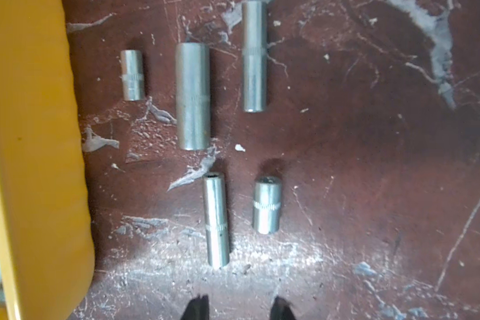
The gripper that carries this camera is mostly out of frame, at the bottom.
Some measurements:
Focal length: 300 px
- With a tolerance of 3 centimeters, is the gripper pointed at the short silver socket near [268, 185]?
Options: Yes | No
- Yes
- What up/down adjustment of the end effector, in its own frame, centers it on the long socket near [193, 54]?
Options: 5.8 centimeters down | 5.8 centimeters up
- 5.8 centimeters up
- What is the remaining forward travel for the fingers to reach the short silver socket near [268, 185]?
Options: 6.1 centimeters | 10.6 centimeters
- 6.1 centimeters
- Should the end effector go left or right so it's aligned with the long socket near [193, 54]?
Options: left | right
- left
